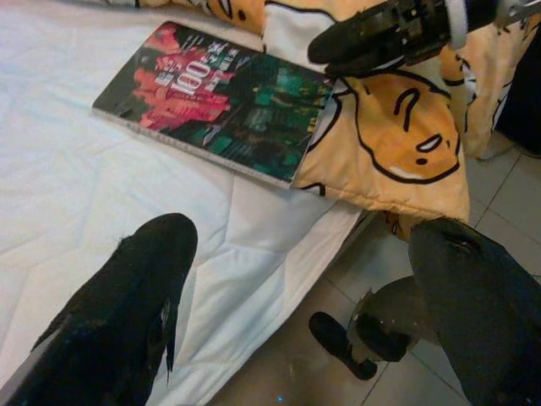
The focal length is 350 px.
Q1. Depth to the book @ (211,101), please.
A: 17.6 centimeters
B: 33.3 centimeters
A1. B

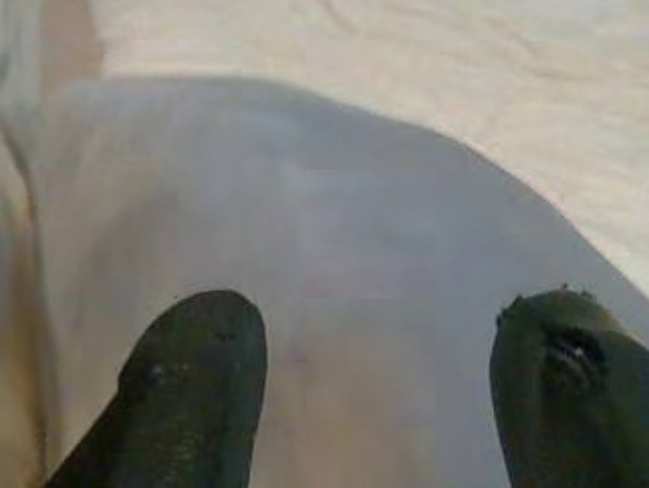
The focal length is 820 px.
Q2. Depth to the spot at pixel (333,3), please.
A: 49.6 centimeters
B: 90.6 centimeters
C: 27.1 centimeters
A2. B

